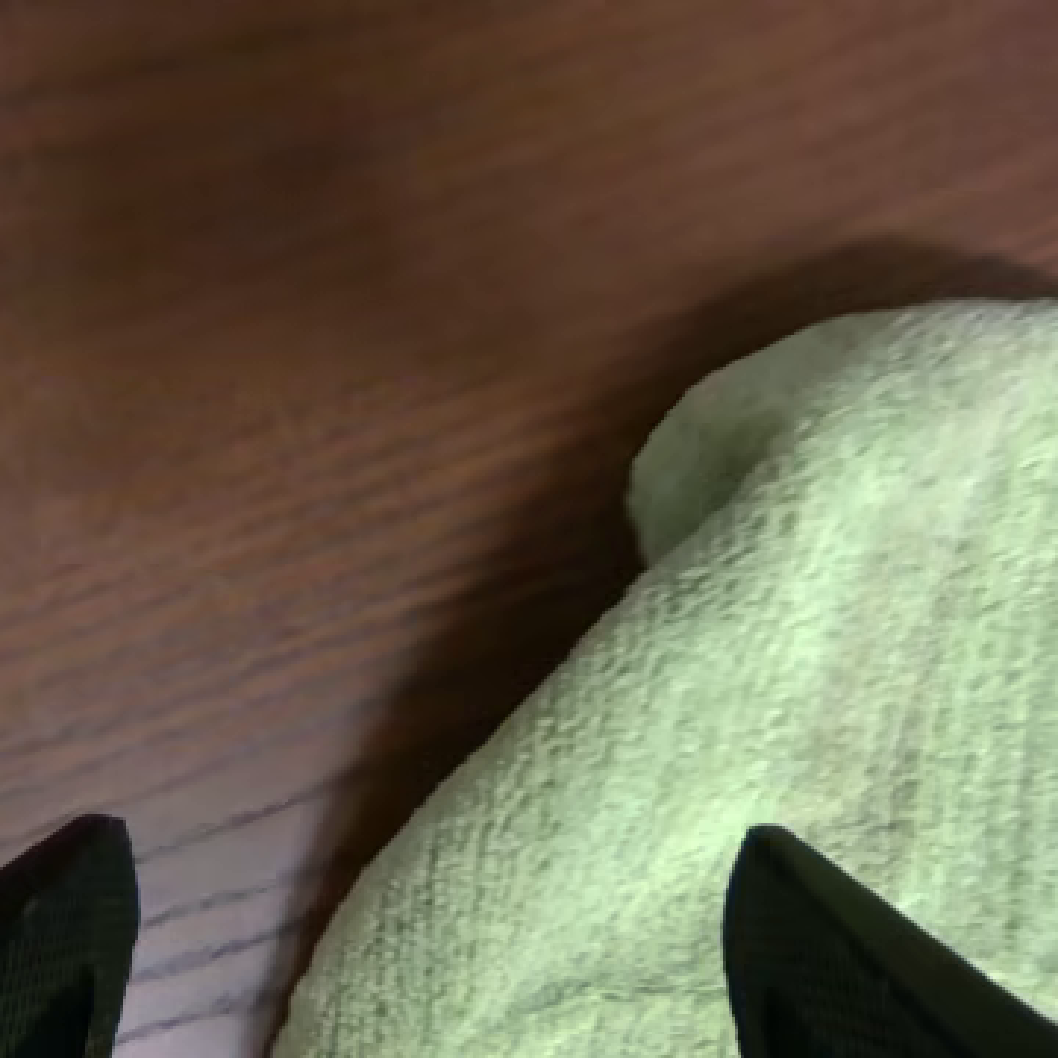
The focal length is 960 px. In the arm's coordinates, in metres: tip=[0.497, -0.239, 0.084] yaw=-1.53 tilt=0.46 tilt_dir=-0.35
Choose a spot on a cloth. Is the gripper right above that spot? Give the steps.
Cloth: pixel (968, 650)
Spot straight below the gripper: (330, 692)
Error right in the image ≈ 0.133 m
Error up in the image ≈ 0.007 m
Image right, in the arm's axes = (cos(yaw), sin(yaw)) = (cos(-1.53), sin(-1.53)) = (0.041, -0.999)
Image up, in the arm's axes = (-sin(yaw), cos(yaw)) = (0.999, 0.041)
Move = error right · image right + error up · image up = 0.133 · (0.041, -0.999) + 0.007 · (0.999, 0.041) = (0.012, -0.133) m
Goal = tip + move = (0.497, -0.239) + (0.012, -0.133) = (0.509, -0.372) m
Length of the move = √(0.012² + (-0.133)²) = 0.134 m
Lined up (within 0.02 m)? 0.134 ≥ 0.02, so no
